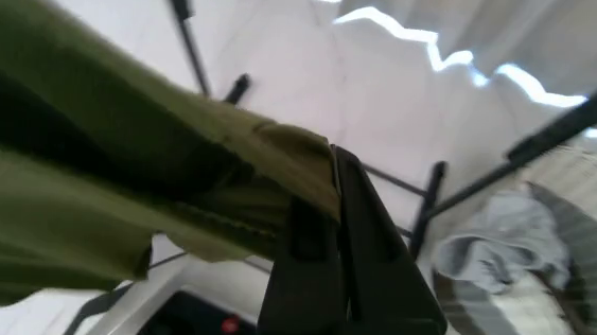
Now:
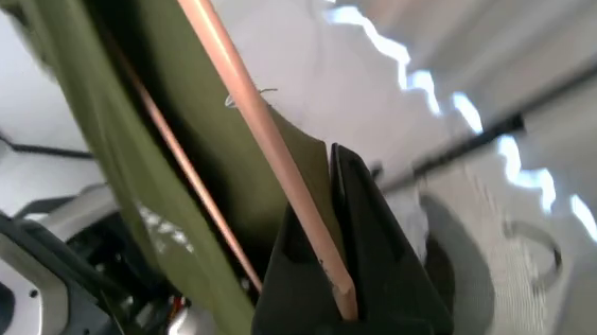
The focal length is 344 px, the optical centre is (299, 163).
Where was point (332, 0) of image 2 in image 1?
[338, 0]
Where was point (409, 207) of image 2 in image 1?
[520, 202]
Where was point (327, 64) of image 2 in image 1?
[352, 69]
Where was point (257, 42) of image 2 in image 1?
[273, 68]
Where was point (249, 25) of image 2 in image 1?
[260, 53]
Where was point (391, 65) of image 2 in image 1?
[420, 51]
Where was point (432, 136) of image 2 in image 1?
[488, 114]
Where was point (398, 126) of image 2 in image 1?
[448, 114]
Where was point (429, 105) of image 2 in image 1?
[475, 82]
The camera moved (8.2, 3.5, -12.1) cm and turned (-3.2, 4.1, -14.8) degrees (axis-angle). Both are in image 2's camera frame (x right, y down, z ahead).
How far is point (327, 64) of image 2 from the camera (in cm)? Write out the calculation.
Same point in image 1: (352, 69)
Lens distortion: small
Corrected for the turn = (352, 69) rotated by (3.2, -4.1, 14.8) degrees = (353, 63)
Disparity in x = 353 - 327 = 26 px
Pixels from centre = 353 - 299 = 54 px
Depth = (focal length * move right - pixels from centre * move ahead) / disparity = (344 * 8.2 - 54 * (-12.1)) / 26 = (2820.8 - (-653.4)) / 26 = 3474.2 / 26 = 133.6 cm
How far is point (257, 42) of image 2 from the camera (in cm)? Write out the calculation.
Same point in image 1: (273, 68)
Lens distortion: small
Corrected for the turn = (273, 68) rotated by (3.2, -4.1, 14.8) degrees = (276, 40)
Disparity in x = 276 - 257 = 19 px
Pixels from centre = 276 - 299 = -23 px
Depth = (focal length * move right - pixels from centre * move ahead) / disparity = (344 * 8.2 - (-23) * (-12.1)) / 19 = (2820.8 - 278.3) / 19 = 2542.5 / 19 = 133.8 cm
